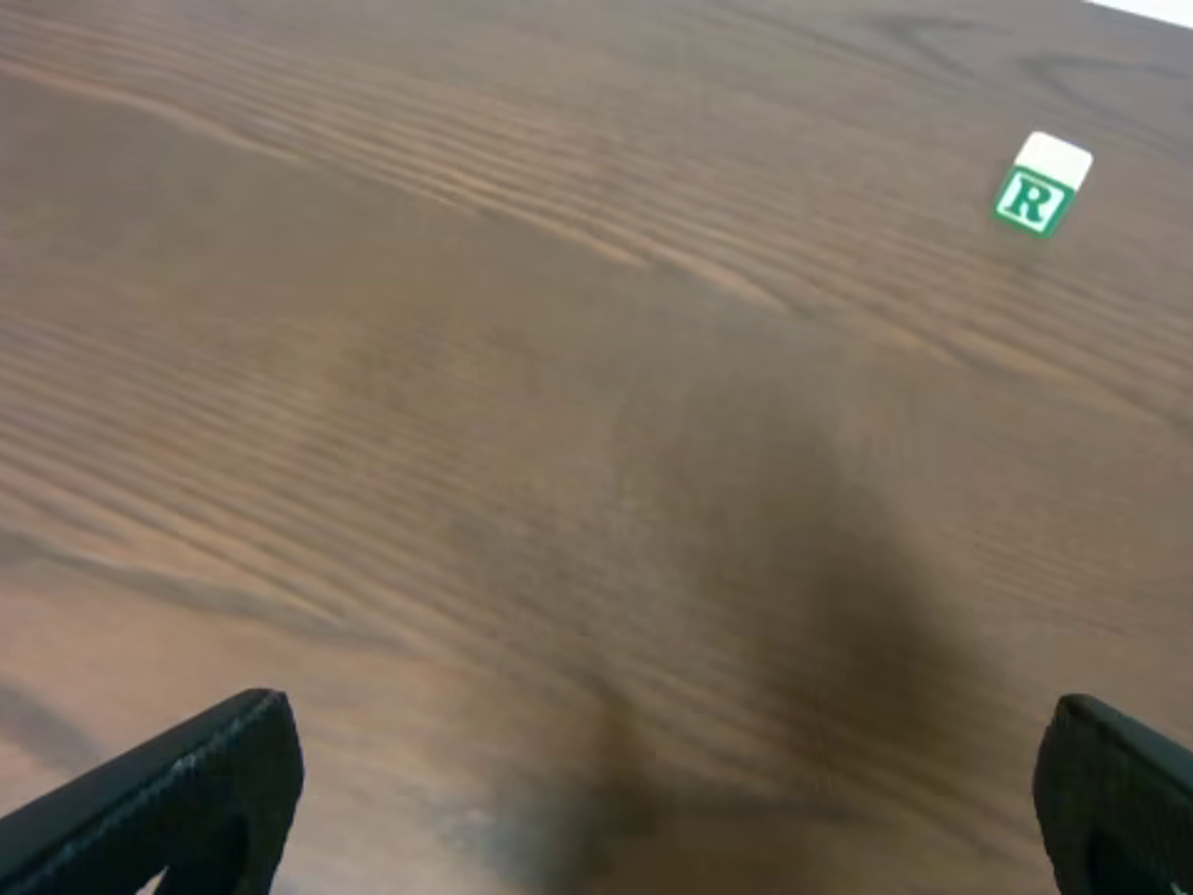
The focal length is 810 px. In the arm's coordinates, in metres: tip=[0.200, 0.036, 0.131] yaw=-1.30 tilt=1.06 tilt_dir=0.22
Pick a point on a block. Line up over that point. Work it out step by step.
Block: pixel (1045, 177)
Spot straight below the gripper: (599, 880)
Error right in the image: about 0.182 m
Error up in the image: about 0.279 m
Image right, in the arm's axes = (cos(yaw), sin(yaw)) = (cos(-1.30), sin(-1.30)) = (0.267, -0.964)
Image up, in the arm's axes = (-sin(yaw), cos(yaw)) = (0.964, 0.267)
Move = error right * image right + error up * image up = 0.182 * (0.267, -0.964) + 0.279 * (0.964, 0.267) = (0.318, -0.101) m
Goal = tip + move = (0.200, 0.036) + (0.318, -0.101) = (0.518, -0.065) m
Distance to move = sqrt(0.318^2 + (-0.101)^2) = 0.334 m
Lined up to begin with (within 0.02 m)? 0.334 >= 0.02, so no
